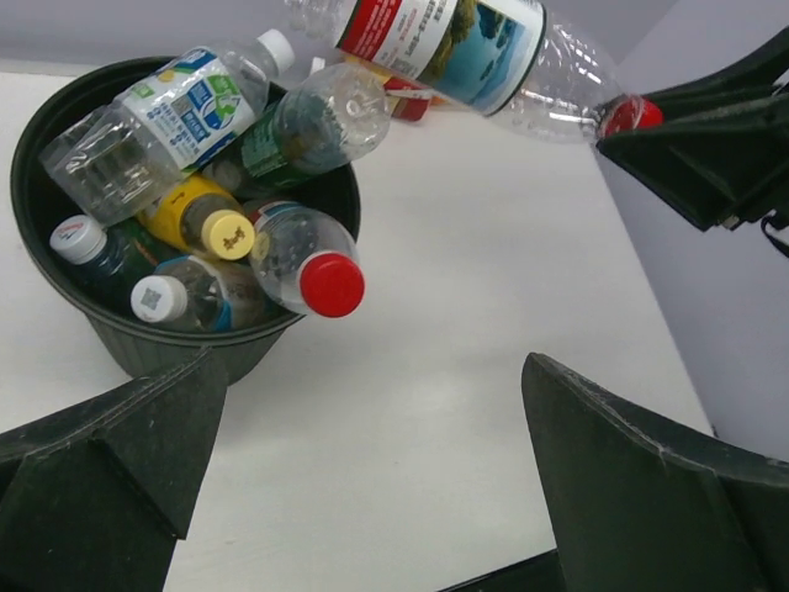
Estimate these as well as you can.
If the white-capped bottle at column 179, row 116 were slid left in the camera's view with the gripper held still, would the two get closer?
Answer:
No.
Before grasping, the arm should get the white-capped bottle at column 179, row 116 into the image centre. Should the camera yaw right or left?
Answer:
Left.
